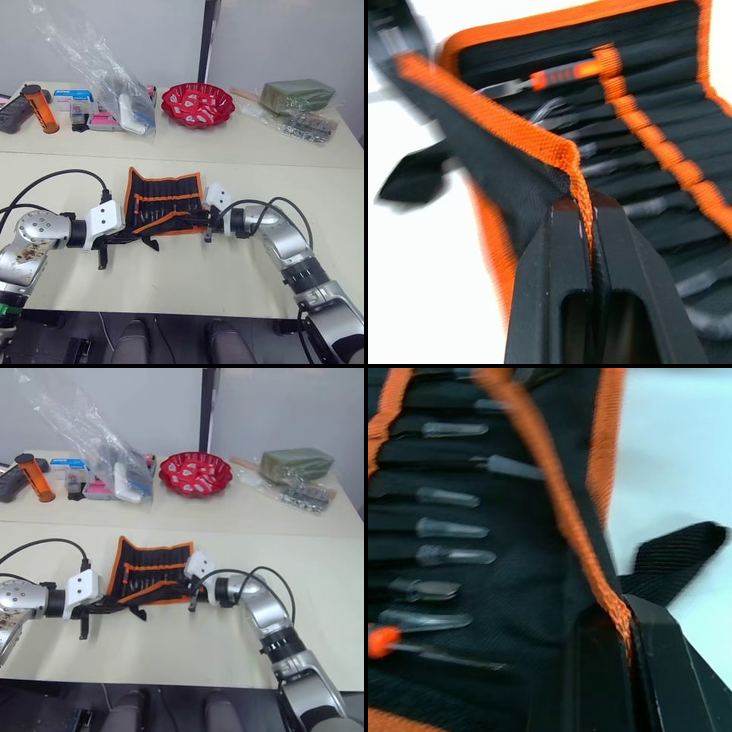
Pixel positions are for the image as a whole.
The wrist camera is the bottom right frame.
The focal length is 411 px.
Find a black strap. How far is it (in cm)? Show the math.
Location: (677, 554)
Opposite edges: (653, 539), (694, 577)
Apparent size = sqrt((694 - 653)^2 + (577 - 539)^2) = 56 px
Real size ≈ 1.8 cm
Distance = focal length * real size / apparent size = 411 * 1.8 / 56 = 13.2 cm
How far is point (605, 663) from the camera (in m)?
0.07
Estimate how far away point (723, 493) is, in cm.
14.3
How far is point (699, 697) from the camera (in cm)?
6.2
